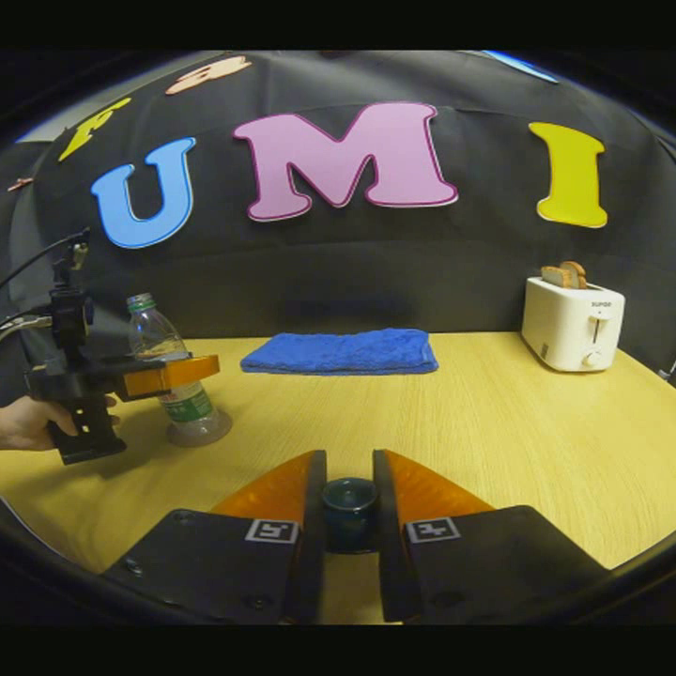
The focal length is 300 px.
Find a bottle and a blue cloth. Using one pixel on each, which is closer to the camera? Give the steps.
Bottle: at (201, 423), depth: about 35.2 cm
Blue cloth: at (376, 353), depth: about 54.3 cm
Comparison: 35.2 < 54.3
Closer: bottle
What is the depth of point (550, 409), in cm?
33.9
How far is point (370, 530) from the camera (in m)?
0.092
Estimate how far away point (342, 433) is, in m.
0.361
